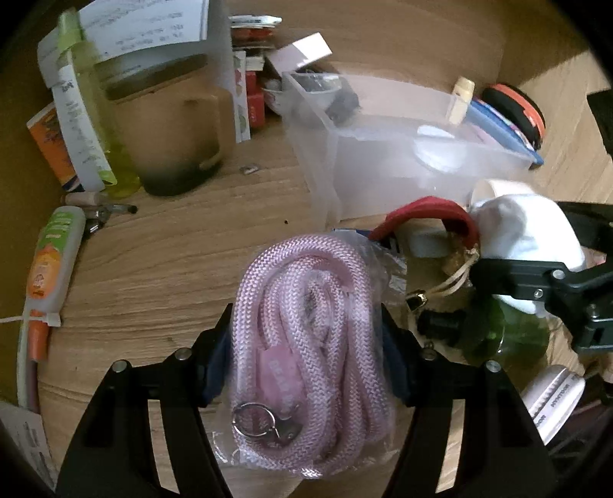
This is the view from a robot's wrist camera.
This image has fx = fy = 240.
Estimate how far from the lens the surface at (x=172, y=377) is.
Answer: 6.0cm
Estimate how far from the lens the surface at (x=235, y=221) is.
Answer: 17.3cm
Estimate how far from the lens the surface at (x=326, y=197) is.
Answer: 14.7cm
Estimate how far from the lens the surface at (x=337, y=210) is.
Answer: 16.3cm
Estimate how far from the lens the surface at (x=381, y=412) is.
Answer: 7.5cm
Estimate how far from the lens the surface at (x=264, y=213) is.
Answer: 17.9cm
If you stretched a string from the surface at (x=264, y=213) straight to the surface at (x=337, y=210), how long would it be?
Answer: 5.7cm
